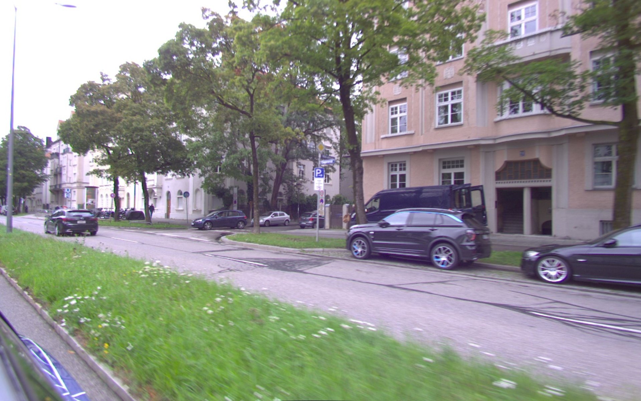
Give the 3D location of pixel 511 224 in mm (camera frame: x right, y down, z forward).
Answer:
(11149, 1402, 18978)

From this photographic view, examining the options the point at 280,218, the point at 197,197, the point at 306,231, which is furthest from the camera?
the point at 197,197

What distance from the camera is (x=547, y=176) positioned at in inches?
631

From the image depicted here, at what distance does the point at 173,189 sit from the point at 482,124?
114 feet

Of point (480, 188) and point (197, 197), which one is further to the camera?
point (197, 197)

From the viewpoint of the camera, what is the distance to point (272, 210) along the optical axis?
3650cm

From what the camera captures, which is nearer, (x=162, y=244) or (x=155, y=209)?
(x=162, y=244)

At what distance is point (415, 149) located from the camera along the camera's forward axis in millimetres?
19615

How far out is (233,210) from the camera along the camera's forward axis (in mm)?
32080

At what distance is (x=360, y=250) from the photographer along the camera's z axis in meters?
10.8

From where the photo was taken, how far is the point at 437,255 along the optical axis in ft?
29.9

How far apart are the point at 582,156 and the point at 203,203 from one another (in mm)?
31555

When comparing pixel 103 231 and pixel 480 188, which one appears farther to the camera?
pixel 103 231

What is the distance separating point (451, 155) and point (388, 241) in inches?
420

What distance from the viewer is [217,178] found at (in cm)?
2892

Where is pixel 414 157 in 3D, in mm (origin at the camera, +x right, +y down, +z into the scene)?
(5943, -2440, 20106)

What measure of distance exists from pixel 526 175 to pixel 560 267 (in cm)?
1080

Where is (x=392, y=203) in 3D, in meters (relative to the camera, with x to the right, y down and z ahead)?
(3.81, 0.20, 16.54)

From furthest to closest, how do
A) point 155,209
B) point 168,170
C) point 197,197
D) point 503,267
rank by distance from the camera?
1. point 155,209
2. point 197,197
3. point 168,170
4. point 503,267

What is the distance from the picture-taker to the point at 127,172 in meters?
26.1

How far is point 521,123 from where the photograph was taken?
634 inches

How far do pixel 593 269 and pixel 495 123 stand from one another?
1198 centimetres

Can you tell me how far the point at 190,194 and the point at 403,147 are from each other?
2599 centimetres
